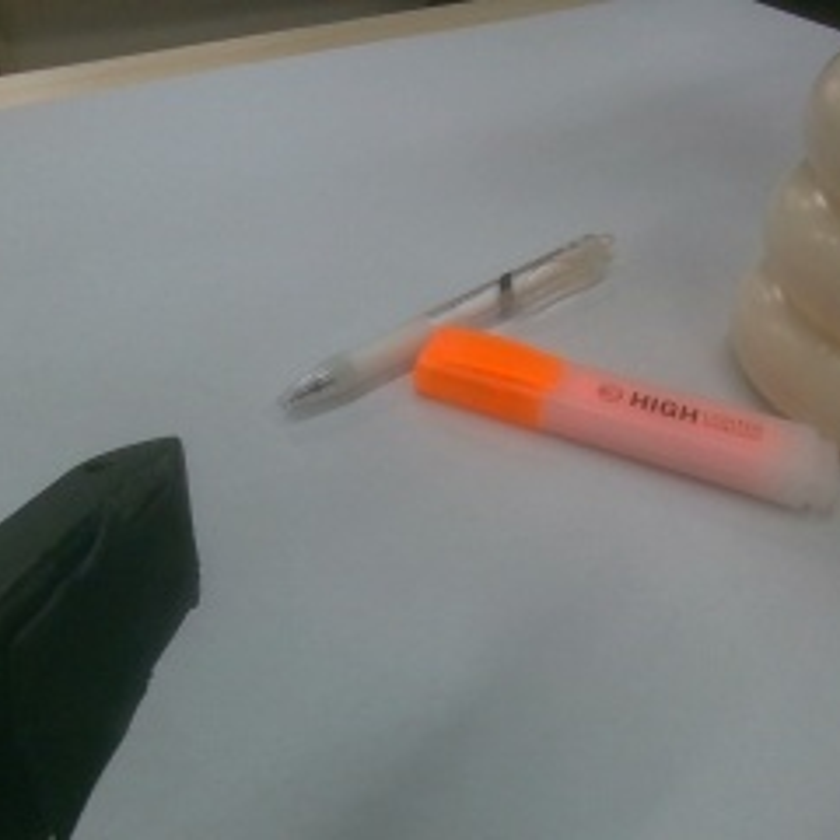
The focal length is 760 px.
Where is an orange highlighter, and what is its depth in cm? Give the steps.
Position in the image: (764, 456)
Edge pixels: (424, 353), (839, 479)
Apparent size = √((839 − 424)² + (479 − 353)²) = 434 px
Real size ≈ 12.1 cm
Distance = focal length × real size / apparent size = 760 × 12.1 / 434 = 21.2 cm
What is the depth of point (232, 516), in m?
0.20
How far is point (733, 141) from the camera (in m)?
0.39
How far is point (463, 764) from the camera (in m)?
0.15
